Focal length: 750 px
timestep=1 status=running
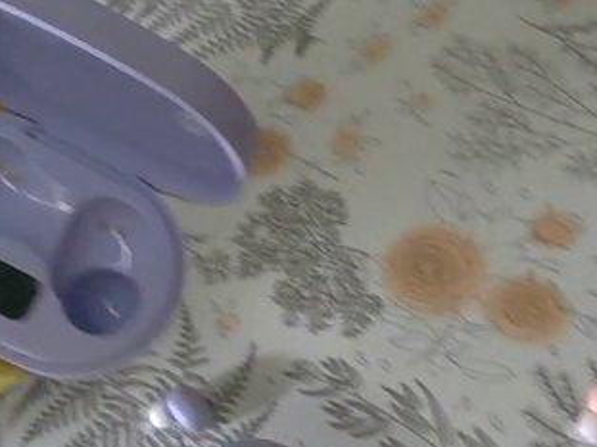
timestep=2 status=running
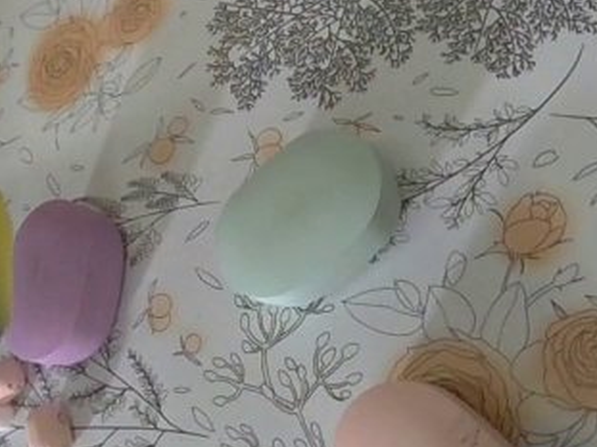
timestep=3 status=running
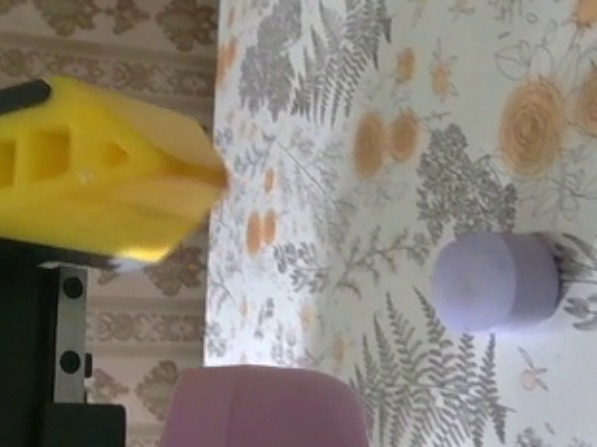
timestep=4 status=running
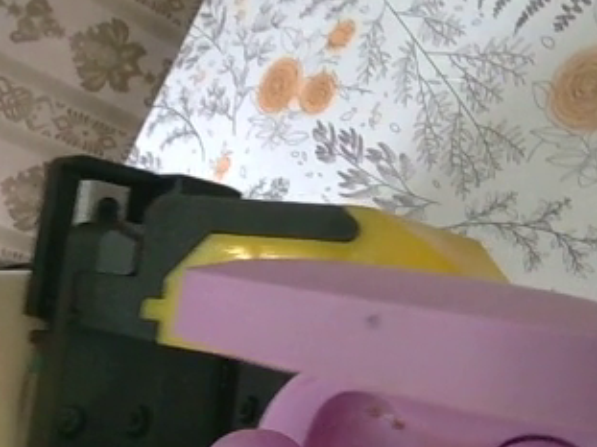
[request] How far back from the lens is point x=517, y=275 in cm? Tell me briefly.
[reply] About 33.7 cm.
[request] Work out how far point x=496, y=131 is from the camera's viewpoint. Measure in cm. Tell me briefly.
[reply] 36.7 cm, roughly.
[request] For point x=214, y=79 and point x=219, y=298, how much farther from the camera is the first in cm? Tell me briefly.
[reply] Something like 47.8 cm.
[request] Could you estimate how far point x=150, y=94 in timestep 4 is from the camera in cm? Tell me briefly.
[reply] Somewhere near 69.3 cm.
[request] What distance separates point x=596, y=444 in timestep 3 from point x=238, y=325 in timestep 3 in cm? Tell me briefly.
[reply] Approximately 42.8 cm.
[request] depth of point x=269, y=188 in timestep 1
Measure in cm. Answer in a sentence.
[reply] That's 36.5 cm.
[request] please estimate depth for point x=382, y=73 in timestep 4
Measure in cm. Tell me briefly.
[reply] 43.3 cm or so.
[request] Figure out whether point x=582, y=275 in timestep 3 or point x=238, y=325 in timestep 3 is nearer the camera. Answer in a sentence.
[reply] Point x=582, y=275 in timestep 3 is closest.
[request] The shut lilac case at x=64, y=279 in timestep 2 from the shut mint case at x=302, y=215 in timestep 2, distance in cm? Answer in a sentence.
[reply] They're about 9.3 cm apart.
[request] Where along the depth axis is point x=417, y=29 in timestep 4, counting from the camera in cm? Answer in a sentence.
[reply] I'd estimate 42.3 cm.
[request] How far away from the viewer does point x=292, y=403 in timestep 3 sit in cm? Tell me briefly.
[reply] Somewhere near 9.0 cm.
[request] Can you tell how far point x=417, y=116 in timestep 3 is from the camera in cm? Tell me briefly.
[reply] Roughly 40.6 cm from the viewpoint.
